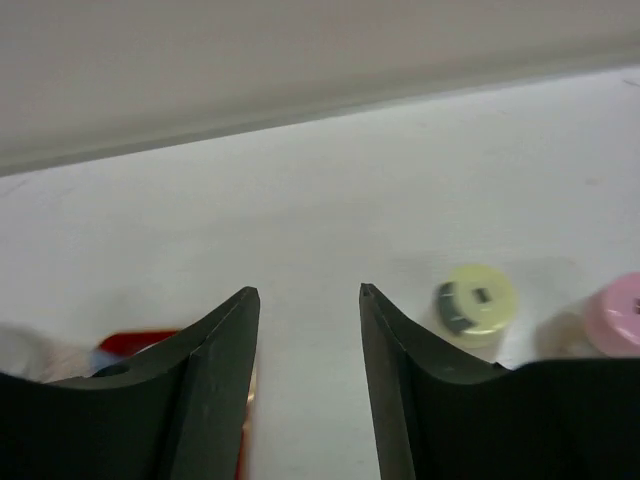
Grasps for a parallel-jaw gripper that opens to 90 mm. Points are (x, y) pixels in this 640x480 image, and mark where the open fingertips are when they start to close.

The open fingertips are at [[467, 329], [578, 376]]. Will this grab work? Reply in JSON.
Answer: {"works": false, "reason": "finger_hits_object"}

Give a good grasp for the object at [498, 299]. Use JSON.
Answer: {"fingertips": [[422, 294], [521, 336]]}

